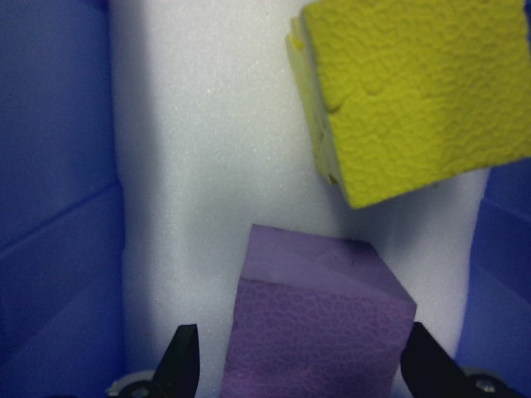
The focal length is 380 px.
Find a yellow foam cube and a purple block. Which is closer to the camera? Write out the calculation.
Yellow foam cube: at (416, 86), depth: about 10.7 cm
Purple block: at (323, 314), depth: about 12.9 cm
Comparison: 10.7 < 12.9
Closer to the camera: yellow foam cube
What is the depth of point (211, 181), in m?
0.175
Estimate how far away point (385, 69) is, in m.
0.106
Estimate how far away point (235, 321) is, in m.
0.131
